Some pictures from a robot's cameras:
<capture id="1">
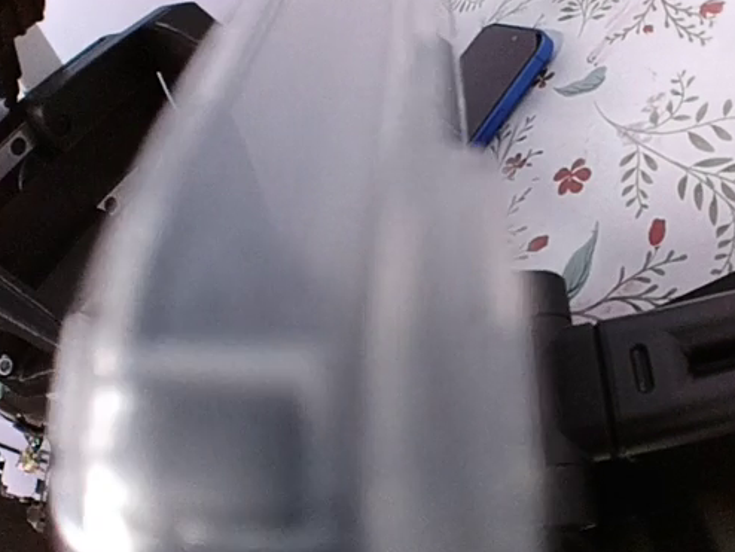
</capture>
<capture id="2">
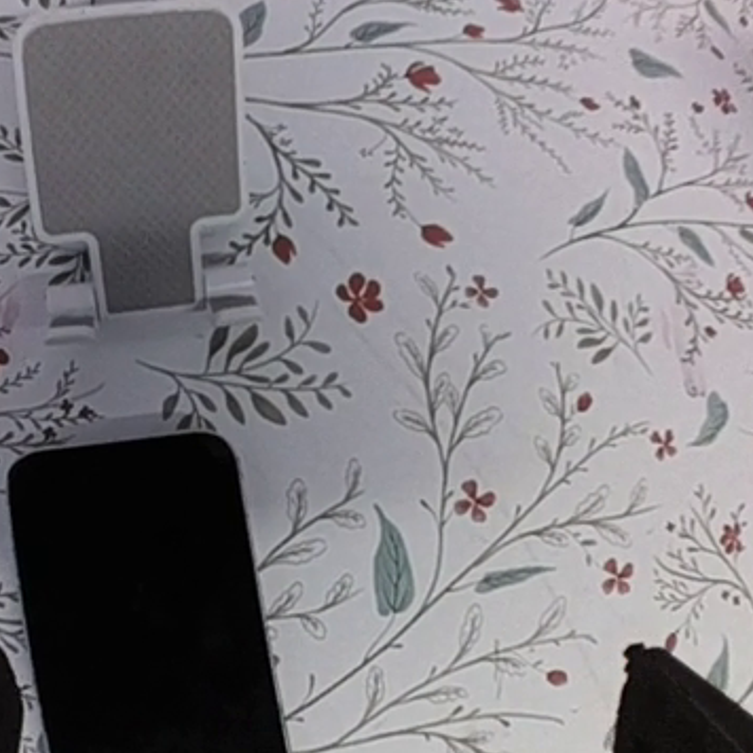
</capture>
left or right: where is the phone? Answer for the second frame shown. Left
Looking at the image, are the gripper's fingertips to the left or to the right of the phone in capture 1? Left
